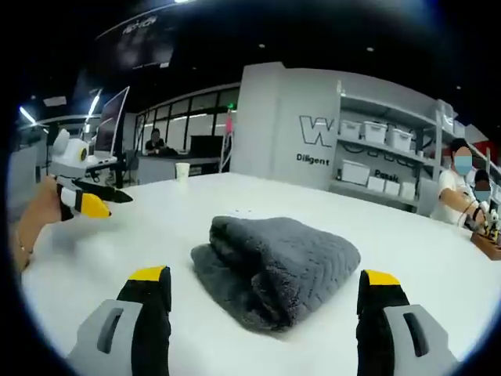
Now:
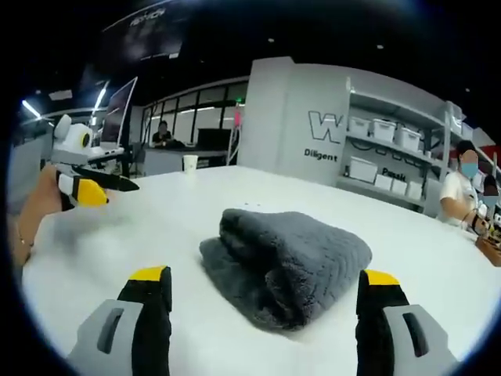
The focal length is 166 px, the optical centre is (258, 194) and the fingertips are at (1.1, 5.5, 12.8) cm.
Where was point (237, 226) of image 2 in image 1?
[225, 233]
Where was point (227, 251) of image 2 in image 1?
[217, 257]
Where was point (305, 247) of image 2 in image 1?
[291, 251]
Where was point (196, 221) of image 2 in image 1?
[188, 228]
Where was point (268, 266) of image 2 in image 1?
[255, 270]
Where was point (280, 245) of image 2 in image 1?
[264, 250]
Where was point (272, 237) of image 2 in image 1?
[256, 243]
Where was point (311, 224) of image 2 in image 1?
[298, 229]
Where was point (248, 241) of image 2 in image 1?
[236, 247]
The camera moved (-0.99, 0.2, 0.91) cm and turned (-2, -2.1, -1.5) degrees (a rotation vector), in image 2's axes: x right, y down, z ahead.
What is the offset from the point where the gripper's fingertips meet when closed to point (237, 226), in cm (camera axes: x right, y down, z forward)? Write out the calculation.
Match in image 1: (225, 233)
Lens distortion: small
With the camera's turn undone = (225, 233) rotated by (2, 2.1, 1.5) degrees = (231, 226)
Disparity in x = 231 - 237 = -6 px, too small to triangulate
Depth by eye ~ 20.0 cm
Right of the camera = (x - centre x) * depth / focal length = (237 - 258) * 20.0 / 166 = -2.5 cm
Down from the camera = (y - centre y) * depth / focal length = (226 - 194) * 20.0 / 166 = 3.9 cm
Offset = (right, down, depth) - fingertips = (-2.5, 3.9, 20.0) - (1.1, 5.5, 12.8) = (-3.6, -1.6, 7.2) cm
Would the fingertips close on that exact spot? no
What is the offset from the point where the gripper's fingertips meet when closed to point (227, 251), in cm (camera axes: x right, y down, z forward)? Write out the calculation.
Match in image 1: (217, 257)
Lens distortion: small
With the camera's turn undone = (217, 257) rotated by (2, 2.1, 1.5) degrees = (222, 249)
Disparity in x = 222 - 227 = -5 px, too small to triangulate
Depth by eye ~ 20.2 cm
Right of the camera ~ -4.1 cm
Down from the camera ~ 7.3 cm
Offset = (right, down, depth) - fingertips = (-4.1, 7.3, 20.2) - (1.1, 5.5, 12.8) = (-5.2, 1.8, 7.4) cm
Would the fingertips close on that exact spot? no
